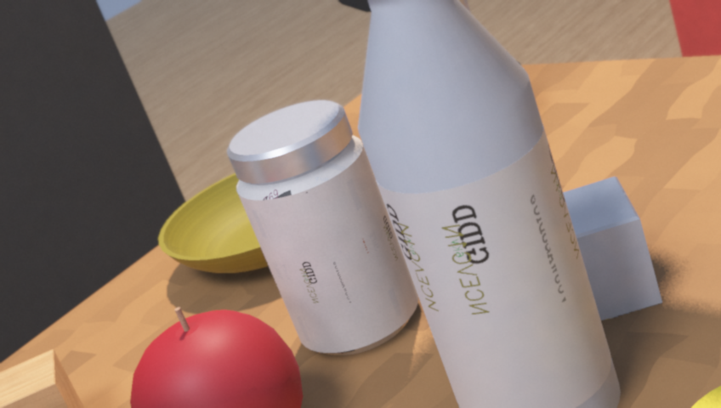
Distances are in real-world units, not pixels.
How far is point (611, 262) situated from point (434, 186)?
0.420 feet

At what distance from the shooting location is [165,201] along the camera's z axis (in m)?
1.168

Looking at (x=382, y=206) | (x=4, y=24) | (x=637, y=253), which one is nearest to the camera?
(x=637, y=253)

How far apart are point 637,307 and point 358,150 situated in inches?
5.43

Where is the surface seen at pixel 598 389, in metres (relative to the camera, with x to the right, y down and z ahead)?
(0.088, 0.069, 0.427)

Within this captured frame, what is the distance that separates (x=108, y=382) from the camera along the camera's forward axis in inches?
23.32

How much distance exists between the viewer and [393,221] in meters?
0.411

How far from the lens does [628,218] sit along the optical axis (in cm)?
47.3

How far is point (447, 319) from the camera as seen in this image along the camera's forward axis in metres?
0.414

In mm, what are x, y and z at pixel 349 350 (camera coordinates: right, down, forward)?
(-5, 67, 529)

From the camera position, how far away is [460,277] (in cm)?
39.9

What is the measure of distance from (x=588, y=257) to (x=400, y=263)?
0.094 meters

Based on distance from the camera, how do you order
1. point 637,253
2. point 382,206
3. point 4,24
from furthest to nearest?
point 4,24, point 382,206, point 637,253

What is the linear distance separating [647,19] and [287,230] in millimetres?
2912

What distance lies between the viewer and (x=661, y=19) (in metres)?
3.200

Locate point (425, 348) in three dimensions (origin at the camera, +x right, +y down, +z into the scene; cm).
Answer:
(2.9, 6.5, 52.0)

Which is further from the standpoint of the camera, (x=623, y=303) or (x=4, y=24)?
(x=4, y=24)

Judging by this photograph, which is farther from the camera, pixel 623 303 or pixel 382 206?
pixel 382 206

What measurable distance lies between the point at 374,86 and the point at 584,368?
130mm

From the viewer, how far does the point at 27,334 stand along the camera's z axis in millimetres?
1061

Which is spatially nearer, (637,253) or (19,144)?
(637,253)

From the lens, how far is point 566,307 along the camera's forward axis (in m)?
0.410

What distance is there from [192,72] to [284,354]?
397.5 centimetres
